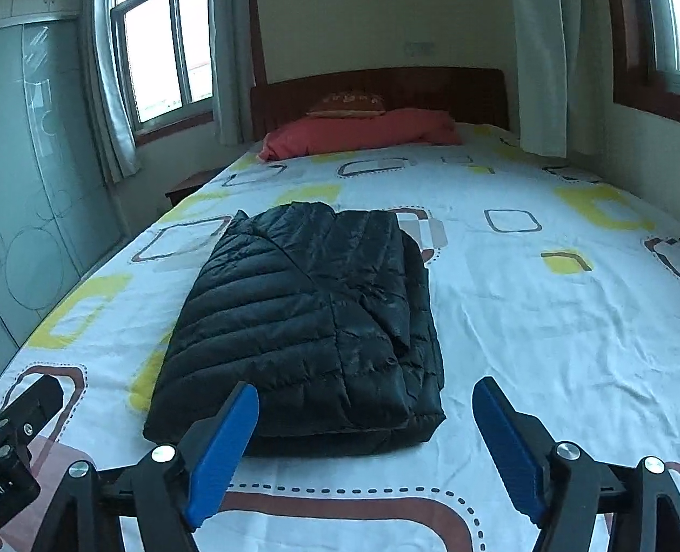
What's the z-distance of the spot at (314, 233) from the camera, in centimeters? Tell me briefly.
The camera sees the spot at (314, 233) at a depth of 38.5 cm.
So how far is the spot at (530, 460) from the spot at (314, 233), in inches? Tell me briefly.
A string stretched from the spot at (530, 460) to the spot at (314, 233) would measure 13.4 in.
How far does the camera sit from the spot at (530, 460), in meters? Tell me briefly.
Measured from the camera, the spot at (530, 460) is 0.069 m away.
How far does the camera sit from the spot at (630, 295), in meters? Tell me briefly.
Relative to the camera, the spot at (630, 295) sits at a depth of 0.349 m.
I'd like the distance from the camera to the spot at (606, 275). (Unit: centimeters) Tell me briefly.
In this image, the depth of the spot at (606, 275) is roughly 39.7 cm.
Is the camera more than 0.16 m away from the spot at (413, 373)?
Yep.
